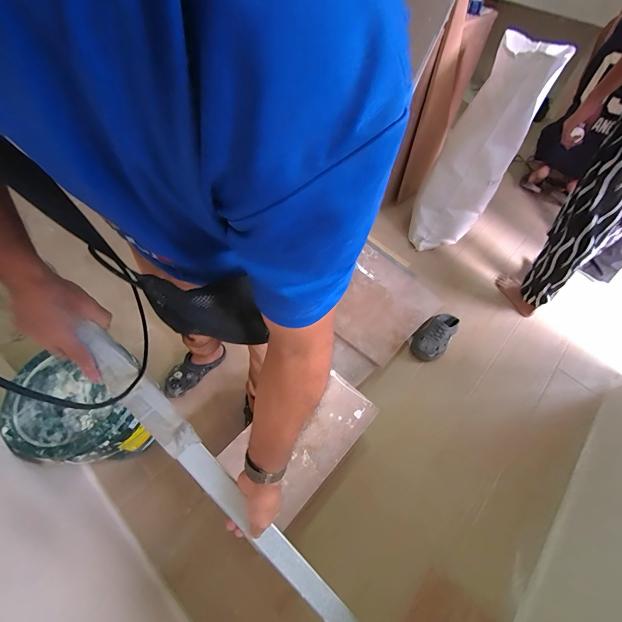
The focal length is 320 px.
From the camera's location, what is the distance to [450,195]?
1511 mm

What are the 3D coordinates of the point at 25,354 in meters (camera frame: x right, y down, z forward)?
(-1.090, 0.165, 1.215)

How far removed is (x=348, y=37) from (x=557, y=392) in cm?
161.6

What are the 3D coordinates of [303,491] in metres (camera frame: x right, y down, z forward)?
(-0.017, 0.441, 0.777)

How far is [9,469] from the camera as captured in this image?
0.688 m

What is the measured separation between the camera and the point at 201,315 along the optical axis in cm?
36.2

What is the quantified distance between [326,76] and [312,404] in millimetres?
316

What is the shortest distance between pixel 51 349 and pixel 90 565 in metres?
0.585

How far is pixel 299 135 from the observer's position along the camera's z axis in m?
0.124

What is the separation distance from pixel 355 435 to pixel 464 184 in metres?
1.220

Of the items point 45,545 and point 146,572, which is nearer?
point 45,545

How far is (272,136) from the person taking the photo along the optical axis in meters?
0.122

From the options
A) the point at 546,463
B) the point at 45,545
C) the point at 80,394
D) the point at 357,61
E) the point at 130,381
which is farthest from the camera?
the point at 546,463

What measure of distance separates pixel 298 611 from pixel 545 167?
2491 millimetres

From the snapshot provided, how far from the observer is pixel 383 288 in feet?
4.525

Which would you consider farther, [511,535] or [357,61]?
[511,535]

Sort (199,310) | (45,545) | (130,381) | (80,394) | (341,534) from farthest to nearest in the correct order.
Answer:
(341,534), (80,394), (45,545), (130,381), (199,310)

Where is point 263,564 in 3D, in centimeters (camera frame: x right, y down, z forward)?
(-13.7, 72.9, 91.8)

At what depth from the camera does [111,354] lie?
0.427m

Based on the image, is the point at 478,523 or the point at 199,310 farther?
the point at 478,523

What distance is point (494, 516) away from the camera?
1.014 metres

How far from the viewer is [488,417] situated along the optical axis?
1.235 meters

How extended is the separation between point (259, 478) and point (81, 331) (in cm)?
30.1
